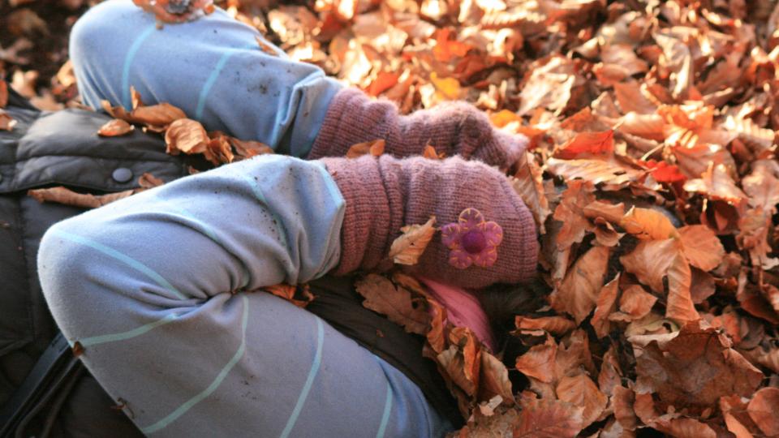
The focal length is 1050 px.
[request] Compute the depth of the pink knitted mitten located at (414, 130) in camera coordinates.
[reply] 809 mm
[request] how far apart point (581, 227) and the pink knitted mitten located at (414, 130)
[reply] 149 mm
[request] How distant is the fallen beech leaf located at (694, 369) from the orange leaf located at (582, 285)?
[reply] 101 mm
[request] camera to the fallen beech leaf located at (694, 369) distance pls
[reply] 688 mm
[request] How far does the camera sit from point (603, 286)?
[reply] 744 mm
